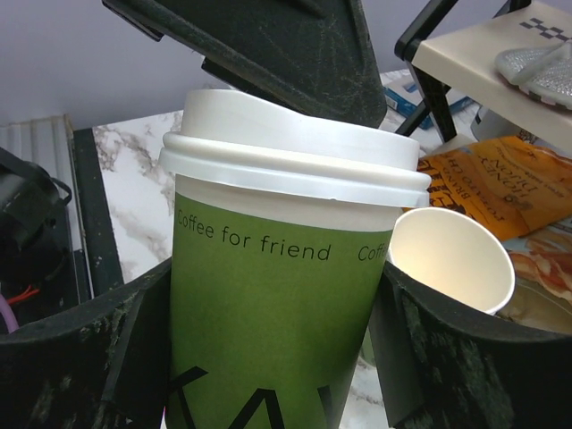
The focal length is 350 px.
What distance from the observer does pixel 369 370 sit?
0.361 m

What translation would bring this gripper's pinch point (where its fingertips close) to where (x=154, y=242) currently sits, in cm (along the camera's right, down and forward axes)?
(-16.1, 1.3, 28.7)

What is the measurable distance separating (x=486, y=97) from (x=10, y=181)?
0.415m

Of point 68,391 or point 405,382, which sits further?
point 405,382

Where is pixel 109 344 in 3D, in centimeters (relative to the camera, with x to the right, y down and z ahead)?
(-4.2, 3.0, 8.2)

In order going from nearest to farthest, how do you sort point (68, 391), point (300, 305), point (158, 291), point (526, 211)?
point (68, 391), point (300, 305), point (158, 291), point (526, 211)

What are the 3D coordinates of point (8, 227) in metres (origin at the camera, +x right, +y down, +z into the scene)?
(-0.235, 0.009, 0.291)

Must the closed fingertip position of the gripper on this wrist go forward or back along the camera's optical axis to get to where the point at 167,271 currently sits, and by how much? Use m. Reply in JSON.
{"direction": "back", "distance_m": 0.027}

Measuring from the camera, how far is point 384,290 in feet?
0.370

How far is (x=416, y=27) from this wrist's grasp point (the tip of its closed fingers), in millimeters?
309

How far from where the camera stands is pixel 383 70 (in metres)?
0.785

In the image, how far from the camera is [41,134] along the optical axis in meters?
0.536

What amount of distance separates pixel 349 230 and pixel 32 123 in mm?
641

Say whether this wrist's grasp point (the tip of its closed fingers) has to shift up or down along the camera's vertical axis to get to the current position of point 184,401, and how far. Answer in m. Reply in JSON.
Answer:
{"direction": "down", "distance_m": 0.035}

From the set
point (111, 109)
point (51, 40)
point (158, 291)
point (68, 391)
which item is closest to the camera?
point (68, 391)

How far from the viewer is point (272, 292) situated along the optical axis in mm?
86

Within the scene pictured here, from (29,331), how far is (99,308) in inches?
0.64

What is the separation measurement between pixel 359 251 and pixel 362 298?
0.67 inches

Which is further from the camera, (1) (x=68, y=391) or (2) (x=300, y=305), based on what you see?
(2) (x=300, y=305)

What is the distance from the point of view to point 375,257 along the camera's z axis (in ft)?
0.320

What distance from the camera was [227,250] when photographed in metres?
0.086

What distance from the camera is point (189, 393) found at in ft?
0.328

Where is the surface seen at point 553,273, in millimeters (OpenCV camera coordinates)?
(289, 62, 378)

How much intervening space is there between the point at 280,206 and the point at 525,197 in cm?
48.6

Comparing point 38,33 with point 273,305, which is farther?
point 38,33

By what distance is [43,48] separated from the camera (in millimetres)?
485

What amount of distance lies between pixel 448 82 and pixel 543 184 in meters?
0.270
